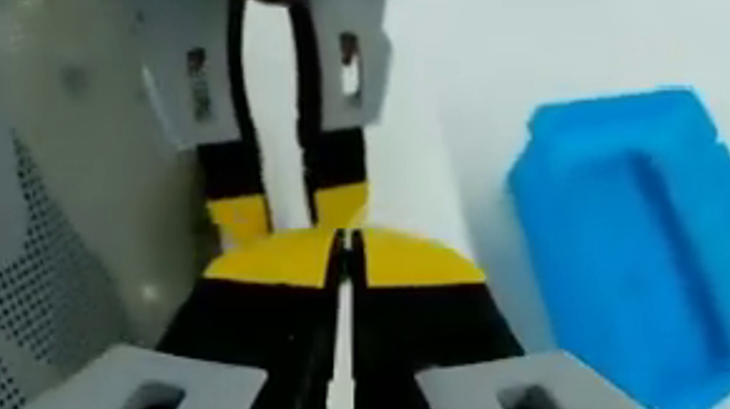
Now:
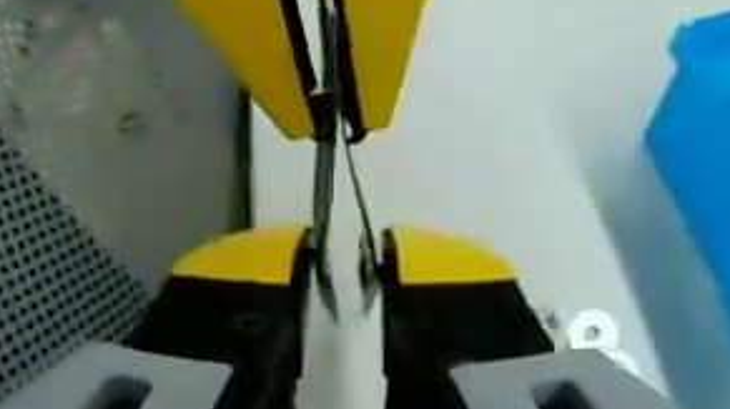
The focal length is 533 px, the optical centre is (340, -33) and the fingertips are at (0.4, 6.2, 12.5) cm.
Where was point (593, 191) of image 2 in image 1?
[465, 215]
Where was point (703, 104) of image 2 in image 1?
[546, 168]
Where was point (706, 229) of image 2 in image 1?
[541, 256]
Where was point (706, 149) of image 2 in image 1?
[553, 201]
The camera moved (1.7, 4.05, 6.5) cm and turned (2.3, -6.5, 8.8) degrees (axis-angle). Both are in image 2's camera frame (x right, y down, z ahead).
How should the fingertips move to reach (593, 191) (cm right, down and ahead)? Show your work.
Same point in image 1: (465, 215)
Lens distortion: large, but it mostly cancels out here
With the camera's turn undone = (465, 215) rotated by (-2.3, 6.5, -8.8) degrees = (575, 223)
Parallax in y = 223 - 191 = 32 px
Pixels from centre = 223 - (-33) = 256 px
Depth = (focal length · move down - pixels from centre · move ahead) / parallax = (533 · 4.05 - 256 · 6.5) / 32 = (2158.65 - 1664) / 32 = 494.65 / 32 = 15.5 cm
Right of the camera ≈ 8.5 cm
Down from the camera ≈ 7.7 cm
Offset = (right, down, depth) - fingertips = (8.5, 7.7, 15.5) - (0.4, 6.2, 12.5) = (8.1, 1.5, 3.0) cm
Between the fingers? no
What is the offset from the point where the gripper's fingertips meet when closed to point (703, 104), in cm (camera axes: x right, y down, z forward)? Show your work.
Same point in image 1: (546, 168)
Lens distortion: large, but it mostly cancels out here
With the camera's turn undone = (546, 168) rotated by (-2.3, 6.5, -8.8) degrees = (656, 164)
Parallax in y = 164 - 104 = 60 px
Pixels from centre = 164 - (-33) = 197 px
Depth = (focal length · move down - pixels from centre · move ahead) / parallax = (533 · 4.05 - 197 · 6.5) / 60 = (2158.65 - 1280.5) / 60 = 878.15 / 60 = 14.6 cm
Right of the camera ≈ 12.3 cm
Down from the camera ≈ 4.7 cm
Offset = (right, down, depth) - fingertips = (12.3, 4.7, 14.6) - (0.4, 6.2, 12.5) = (11.9, -1.5, 2.1) cm
Between the fingers? no
